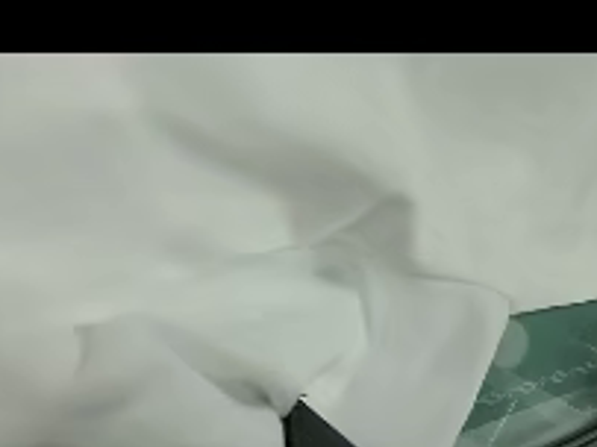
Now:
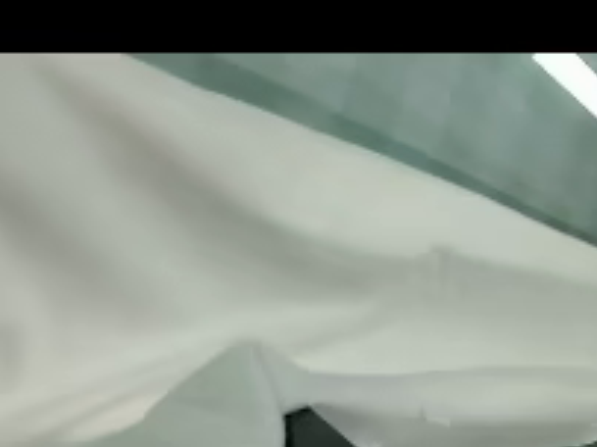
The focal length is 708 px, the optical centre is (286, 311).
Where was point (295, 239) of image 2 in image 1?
out of view
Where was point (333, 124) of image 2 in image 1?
out of view
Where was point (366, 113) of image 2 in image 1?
out of view
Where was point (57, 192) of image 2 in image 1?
out of view
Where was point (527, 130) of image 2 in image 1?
out of view
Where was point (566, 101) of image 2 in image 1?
out of view
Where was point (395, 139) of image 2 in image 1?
out of view
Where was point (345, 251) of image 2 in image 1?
out of view
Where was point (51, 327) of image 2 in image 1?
out of view
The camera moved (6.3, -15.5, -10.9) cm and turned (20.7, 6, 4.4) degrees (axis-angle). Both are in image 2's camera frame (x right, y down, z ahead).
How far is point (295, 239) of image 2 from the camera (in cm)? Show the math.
Match in image 1: out of view, so can't triangulate
Depth ~ 28.8 cm
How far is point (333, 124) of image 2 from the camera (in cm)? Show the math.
Match in image 1: out of view, so can't triangulate
Depth ~ 29.5 cm
